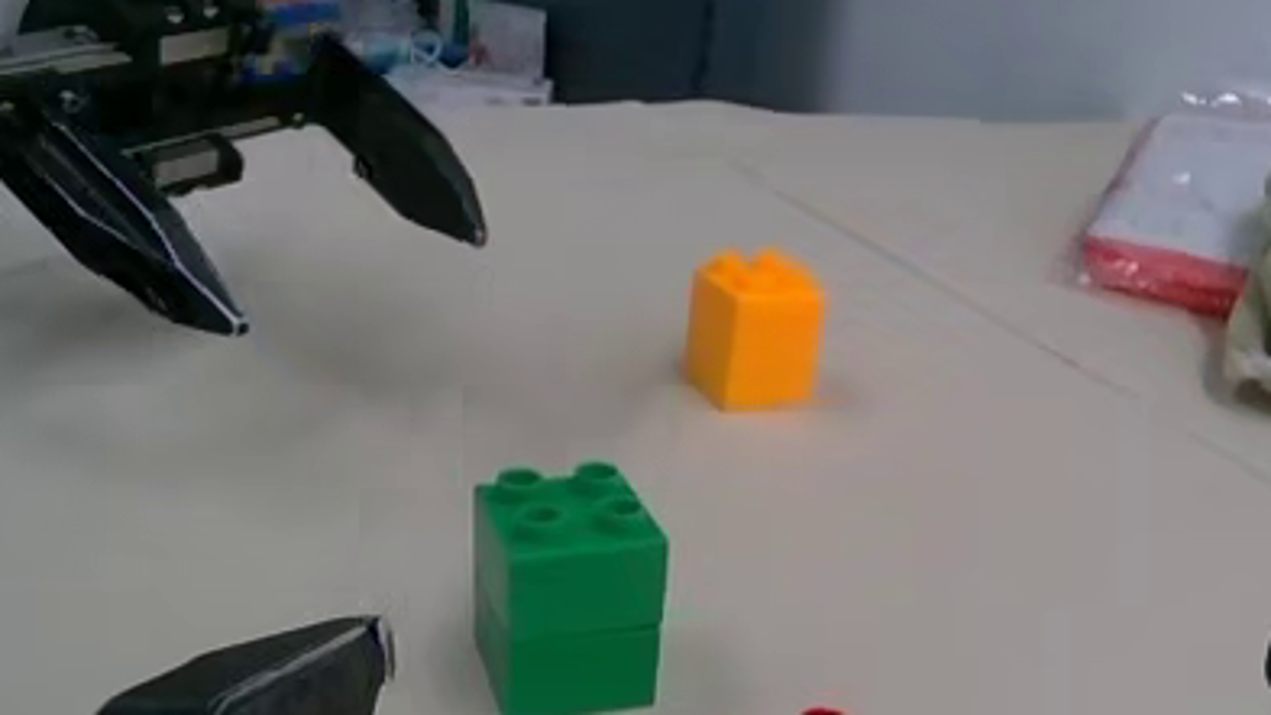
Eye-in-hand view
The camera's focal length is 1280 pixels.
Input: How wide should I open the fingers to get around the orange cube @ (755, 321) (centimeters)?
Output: about 4.0 cm
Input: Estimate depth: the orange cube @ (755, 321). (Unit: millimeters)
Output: about 379 mm
